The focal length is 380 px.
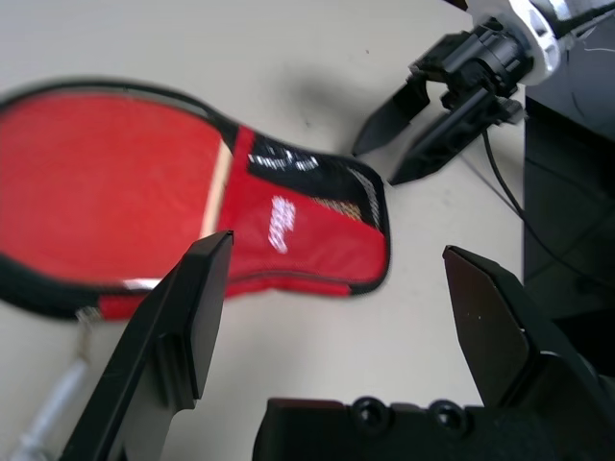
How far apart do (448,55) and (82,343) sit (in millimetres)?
276

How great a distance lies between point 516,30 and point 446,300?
18.3 centimetres

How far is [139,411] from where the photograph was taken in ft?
0.22

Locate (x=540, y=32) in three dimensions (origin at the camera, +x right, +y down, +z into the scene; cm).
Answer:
(14.1, -12.2, 22.9)

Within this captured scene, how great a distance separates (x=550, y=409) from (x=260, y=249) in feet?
0.62

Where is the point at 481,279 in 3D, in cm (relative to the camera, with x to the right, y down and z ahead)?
(4.7, 1.3, 10.2)

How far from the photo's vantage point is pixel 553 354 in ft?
0.25

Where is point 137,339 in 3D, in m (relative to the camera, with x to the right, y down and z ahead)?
(-0.034, 0.021, 0.075)

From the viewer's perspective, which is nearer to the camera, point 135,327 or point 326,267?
point 135,327

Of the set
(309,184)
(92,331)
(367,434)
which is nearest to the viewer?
(367,434)

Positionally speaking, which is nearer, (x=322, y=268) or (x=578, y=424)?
(x=578, y=424)

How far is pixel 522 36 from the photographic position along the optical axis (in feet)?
0.77

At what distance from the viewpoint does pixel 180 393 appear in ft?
0.29

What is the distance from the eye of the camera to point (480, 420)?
0.06 m

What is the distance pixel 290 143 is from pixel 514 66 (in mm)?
173

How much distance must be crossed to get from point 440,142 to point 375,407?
0.19 m

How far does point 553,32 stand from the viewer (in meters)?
0.23

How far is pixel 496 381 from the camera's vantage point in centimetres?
9.1

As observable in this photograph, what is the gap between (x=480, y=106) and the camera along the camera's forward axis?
8.59 inches

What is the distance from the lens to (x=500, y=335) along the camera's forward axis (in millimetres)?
91

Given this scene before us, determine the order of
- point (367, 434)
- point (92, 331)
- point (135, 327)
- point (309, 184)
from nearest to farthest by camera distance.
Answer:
point (367, 434)
point (135, 327)
point (92, 331)
point (309, 184)

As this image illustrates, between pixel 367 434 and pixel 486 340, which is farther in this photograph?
pixel 486 340

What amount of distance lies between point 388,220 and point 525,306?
0.729 feet
